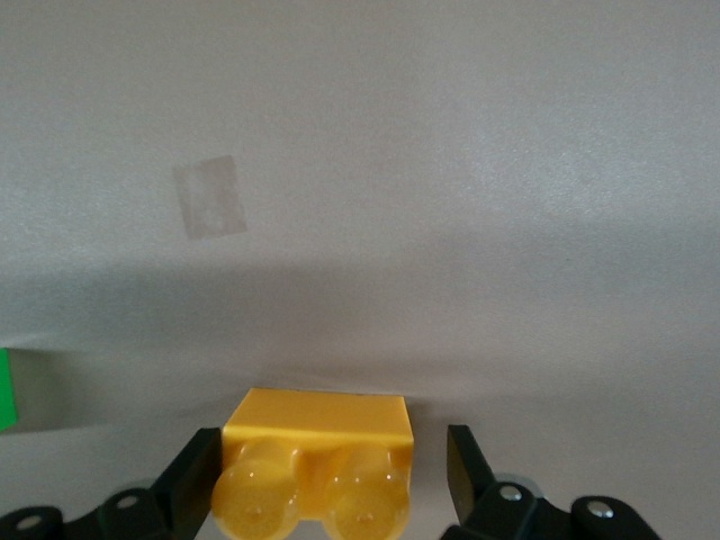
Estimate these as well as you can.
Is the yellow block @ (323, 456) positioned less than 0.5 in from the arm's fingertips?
nope
